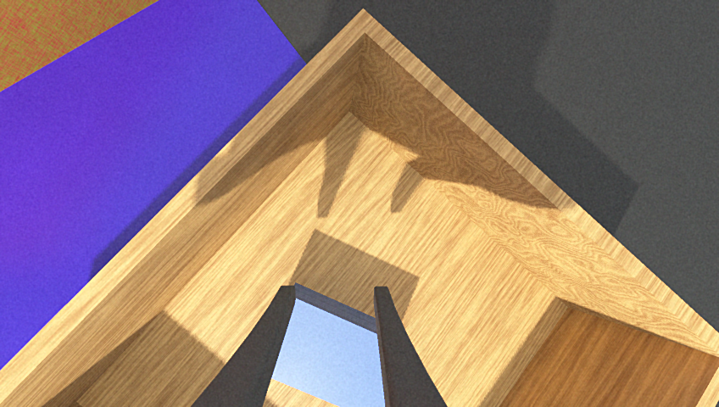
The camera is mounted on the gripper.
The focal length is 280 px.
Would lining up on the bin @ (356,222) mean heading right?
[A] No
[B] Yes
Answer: [B] Yes
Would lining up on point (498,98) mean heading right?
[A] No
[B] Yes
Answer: [B] Yes
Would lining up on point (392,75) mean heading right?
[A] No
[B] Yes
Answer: [B] Yes
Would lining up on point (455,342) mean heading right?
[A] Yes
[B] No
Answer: [A] Yes
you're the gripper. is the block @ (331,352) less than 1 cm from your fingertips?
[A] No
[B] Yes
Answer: [A] No
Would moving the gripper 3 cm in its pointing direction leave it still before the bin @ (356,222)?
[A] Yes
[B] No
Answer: [A] Yes
